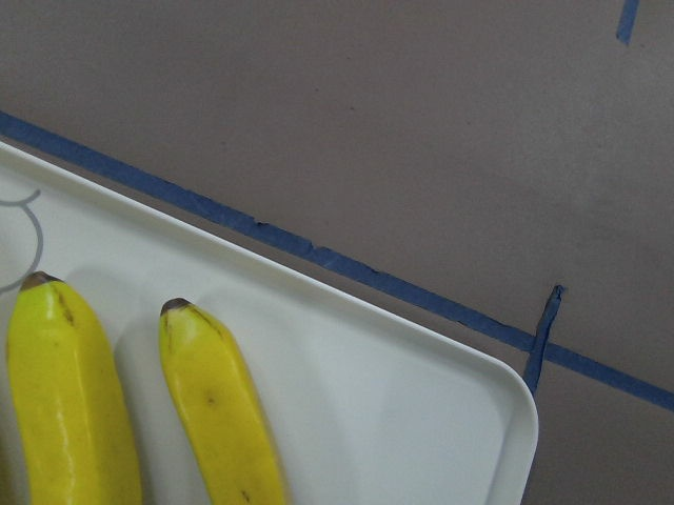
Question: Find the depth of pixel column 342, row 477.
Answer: Somewhere near 0.231 m.

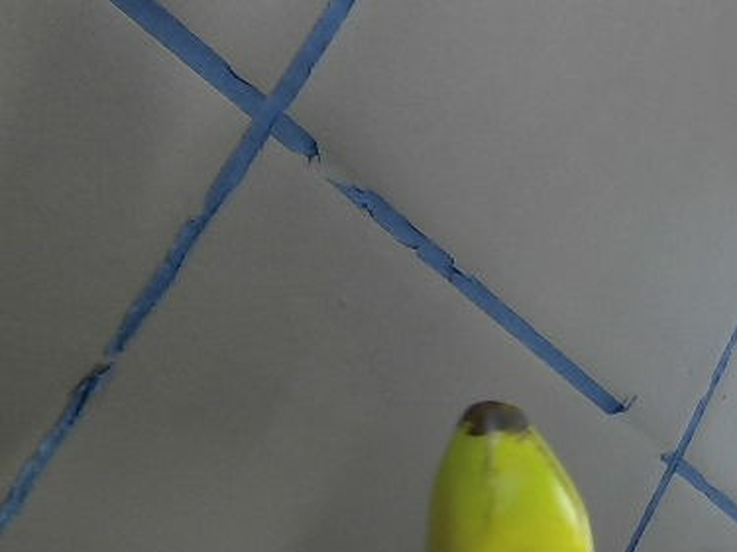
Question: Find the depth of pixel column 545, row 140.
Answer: Somewhere near 0.445 m.

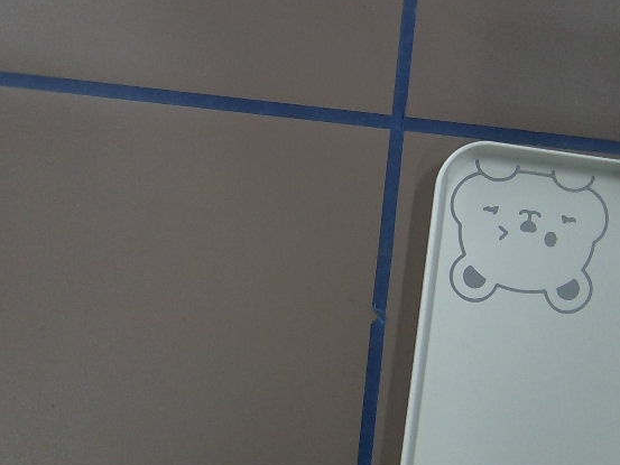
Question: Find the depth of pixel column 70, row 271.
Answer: Somewhere near 0.355 m.

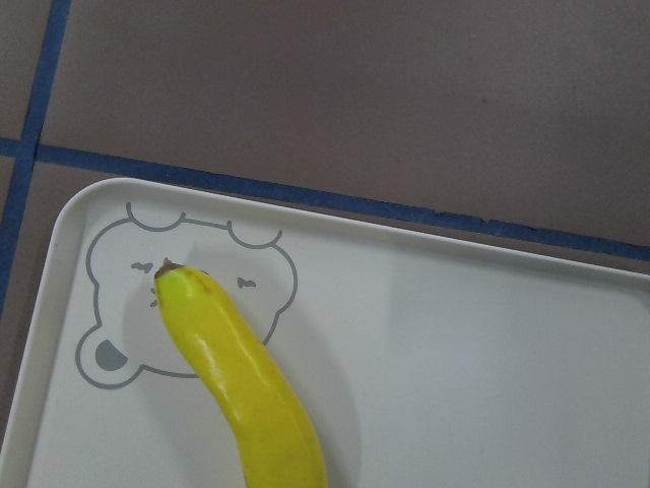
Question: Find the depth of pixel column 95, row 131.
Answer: Somewhere near 0.248 m.

